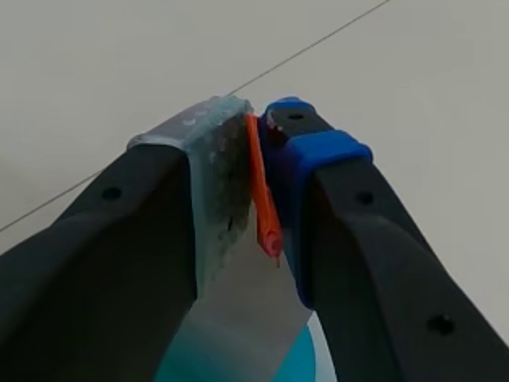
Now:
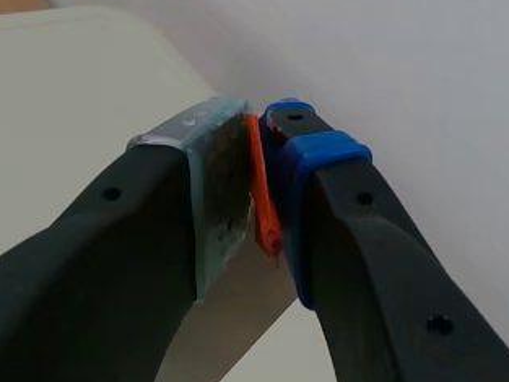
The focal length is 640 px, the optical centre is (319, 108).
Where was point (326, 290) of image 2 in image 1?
on the gripper
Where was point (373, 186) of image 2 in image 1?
on the gripper
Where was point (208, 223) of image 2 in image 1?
on the gripper
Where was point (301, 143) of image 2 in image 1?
on the gripper
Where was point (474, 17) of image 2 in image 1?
out of view
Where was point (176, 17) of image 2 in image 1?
out of view
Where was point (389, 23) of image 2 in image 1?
out of view
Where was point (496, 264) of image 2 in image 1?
out of view
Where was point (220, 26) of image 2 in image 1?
out of view
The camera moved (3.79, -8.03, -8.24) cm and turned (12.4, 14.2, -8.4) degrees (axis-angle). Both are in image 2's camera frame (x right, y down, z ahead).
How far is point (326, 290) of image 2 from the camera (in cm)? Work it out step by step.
Match in image 1: it moves with the camera, so can't triangulate
Depth by eye ≈ 9.5 cm
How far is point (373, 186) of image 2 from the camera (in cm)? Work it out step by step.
Match in image 1: it moves with the camera, so can't triangulate
Depth by eye ≈ 9.5 cm
